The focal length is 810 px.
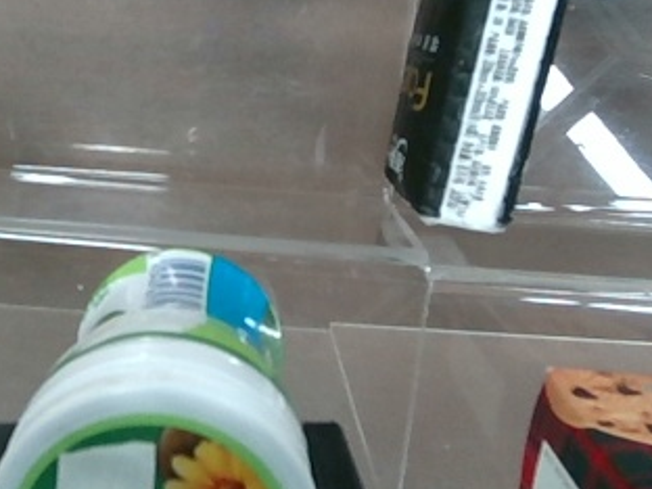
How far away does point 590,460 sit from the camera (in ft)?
0.622

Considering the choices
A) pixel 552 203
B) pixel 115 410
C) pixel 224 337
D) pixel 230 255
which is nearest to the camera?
pixel 115 410

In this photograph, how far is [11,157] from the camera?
0.275 metres

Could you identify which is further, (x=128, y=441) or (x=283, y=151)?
(x=283, y=151)

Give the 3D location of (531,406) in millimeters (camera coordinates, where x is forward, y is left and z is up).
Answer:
(225, -53, -42)

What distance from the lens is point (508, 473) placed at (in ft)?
0.754

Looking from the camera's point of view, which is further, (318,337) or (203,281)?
(318,337)

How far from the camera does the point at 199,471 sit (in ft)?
0.409

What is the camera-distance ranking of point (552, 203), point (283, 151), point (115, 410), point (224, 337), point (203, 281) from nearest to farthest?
1. point (115, 410)
2. point (224, 337)
3. point (203, 281)
4. point (283, 151)
5. point (552, 203)

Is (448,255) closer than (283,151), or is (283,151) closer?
(448,255)

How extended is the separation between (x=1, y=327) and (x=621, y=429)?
156 mm

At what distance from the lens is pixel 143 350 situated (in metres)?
0.132

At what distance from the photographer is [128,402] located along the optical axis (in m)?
0.122

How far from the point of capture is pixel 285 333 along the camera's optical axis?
0.216m

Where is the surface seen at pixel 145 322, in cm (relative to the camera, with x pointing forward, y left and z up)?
(14.8, 3.4, -1.5)

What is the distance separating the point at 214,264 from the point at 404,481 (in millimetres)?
85

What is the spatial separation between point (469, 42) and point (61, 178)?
0.485 ft

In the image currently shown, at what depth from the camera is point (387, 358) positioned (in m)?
0.220

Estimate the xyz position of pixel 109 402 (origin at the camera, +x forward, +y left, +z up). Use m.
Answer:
(0.122, 0.033, -0.024)

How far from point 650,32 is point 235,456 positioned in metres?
0.265

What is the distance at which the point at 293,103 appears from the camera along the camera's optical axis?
28.1cm

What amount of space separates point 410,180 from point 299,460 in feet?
0.375

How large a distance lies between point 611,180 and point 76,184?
212mm
